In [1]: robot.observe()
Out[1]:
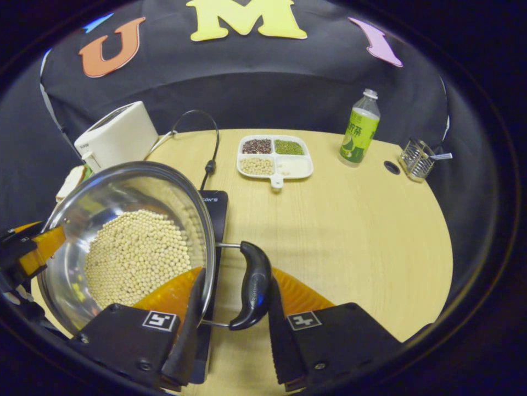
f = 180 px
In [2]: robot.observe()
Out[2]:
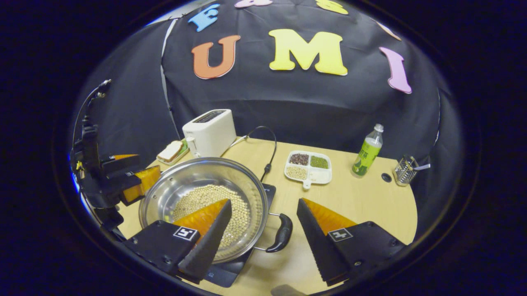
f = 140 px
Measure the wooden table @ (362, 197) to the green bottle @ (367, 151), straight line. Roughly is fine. 163 mm
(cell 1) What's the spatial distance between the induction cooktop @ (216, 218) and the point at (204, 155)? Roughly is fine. 232 mm
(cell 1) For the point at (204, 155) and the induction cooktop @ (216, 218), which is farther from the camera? The point at (204, 155)
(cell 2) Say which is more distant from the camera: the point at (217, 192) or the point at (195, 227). The point at (217, 192)
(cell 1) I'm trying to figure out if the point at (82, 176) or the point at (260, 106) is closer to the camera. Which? The point at (82, 176)
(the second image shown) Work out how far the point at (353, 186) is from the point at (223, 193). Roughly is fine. 390 mm
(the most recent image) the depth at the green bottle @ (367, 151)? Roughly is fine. 315 mm
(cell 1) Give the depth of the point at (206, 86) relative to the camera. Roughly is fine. 419 mm
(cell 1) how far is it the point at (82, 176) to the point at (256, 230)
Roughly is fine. 488 mm
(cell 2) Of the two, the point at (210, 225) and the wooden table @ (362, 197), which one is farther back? The wooden table @ (362, 197)
